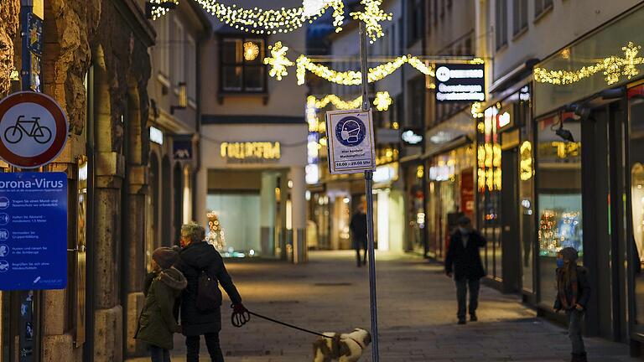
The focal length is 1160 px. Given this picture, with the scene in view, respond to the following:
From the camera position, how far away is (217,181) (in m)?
41.8

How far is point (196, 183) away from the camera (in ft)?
122

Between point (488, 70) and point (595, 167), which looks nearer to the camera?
point (595, 167)

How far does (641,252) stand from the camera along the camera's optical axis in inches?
540

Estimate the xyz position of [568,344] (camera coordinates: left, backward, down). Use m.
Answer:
(-3.23, -15.25, 2.15)

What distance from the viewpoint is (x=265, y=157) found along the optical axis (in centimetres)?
3781

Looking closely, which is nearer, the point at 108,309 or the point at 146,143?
the point at 108,309

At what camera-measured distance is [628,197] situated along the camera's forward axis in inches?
556

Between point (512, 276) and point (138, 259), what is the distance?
35.5ft

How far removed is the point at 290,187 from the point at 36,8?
30.9 metres

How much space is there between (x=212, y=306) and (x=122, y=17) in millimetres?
4666

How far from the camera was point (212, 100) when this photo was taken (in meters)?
37.3

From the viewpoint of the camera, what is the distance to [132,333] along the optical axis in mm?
14898

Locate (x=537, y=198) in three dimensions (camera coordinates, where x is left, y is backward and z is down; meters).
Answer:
(-3.55, -19.12, 0.28)

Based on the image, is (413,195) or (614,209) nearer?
(614,209)

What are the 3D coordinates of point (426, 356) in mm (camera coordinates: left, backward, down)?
(-1269, -14125, 2136)

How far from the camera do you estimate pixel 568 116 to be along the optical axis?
1720 cm

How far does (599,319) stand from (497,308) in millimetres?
4603

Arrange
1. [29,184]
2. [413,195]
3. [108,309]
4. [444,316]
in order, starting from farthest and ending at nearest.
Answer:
[413,195]
[444,316]
[108,309]
[29,184]

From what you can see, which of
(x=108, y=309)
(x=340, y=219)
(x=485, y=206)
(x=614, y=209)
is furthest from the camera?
(x=340, y=219)

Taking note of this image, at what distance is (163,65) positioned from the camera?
27.5m

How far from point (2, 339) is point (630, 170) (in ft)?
27.0

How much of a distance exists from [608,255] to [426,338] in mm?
2721
